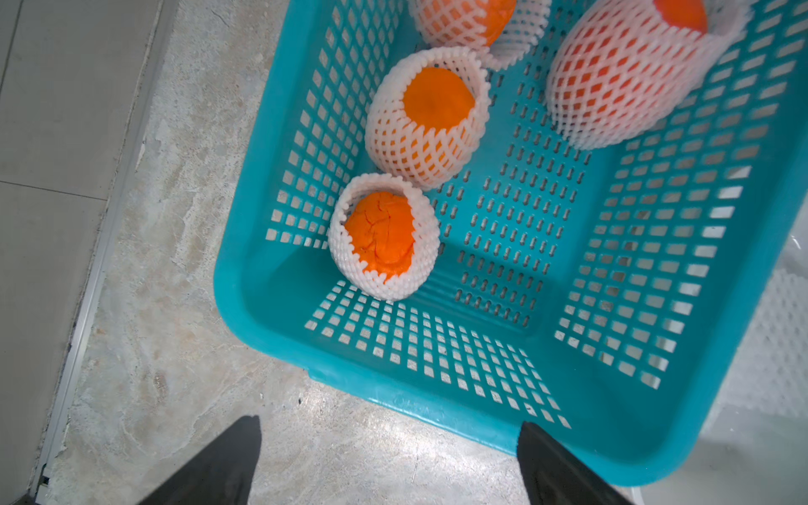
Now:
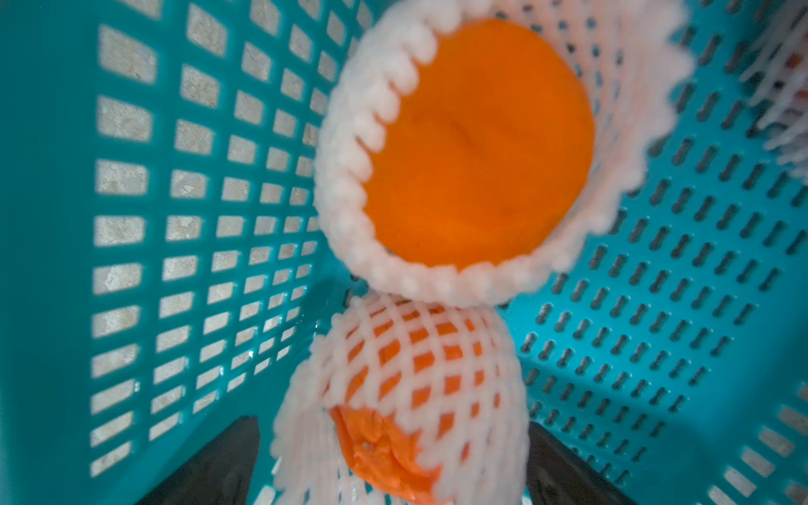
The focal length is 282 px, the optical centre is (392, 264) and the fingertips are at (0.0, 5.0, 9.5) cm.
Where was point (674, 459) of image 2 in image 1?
[549, 302]
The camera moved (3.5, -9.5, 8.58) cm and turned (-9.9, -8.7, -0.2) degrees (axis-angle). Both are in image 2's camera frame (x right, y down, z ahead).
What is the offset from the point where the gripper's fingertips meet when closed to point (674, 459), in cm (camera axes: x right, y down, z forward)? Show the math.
Same point in image 1: (549, 302)
Lens distortion: small
With the camera's turn undone = (549, 302) rotated by (9.9, 8.7, 0.2) degrees = (609, 255)
Shift in y = 255 - 459 = -204 px
Pixels from centre = 255 - 264 = -9 px
Depth = (focal length × move down - pixels from centre × move ahead) / shift = (282 × (-9.5) - (-9) × 8.58) / (-204) = (-2679 - (-77.22)) / (-204) = -2601.78 / (-204) = 12.8 cm
Right of the camera ≈ 12.9 cm
Down from the camera ≈ 8.3 cm
From the fingertips = (right, down, depth) - fingertips = (12.9, 8.3, 12.8) - (0.0, 5.0, 9.5) = (12.9, 3.3, 3.3) cm
Is that point where the fingertips would close? no
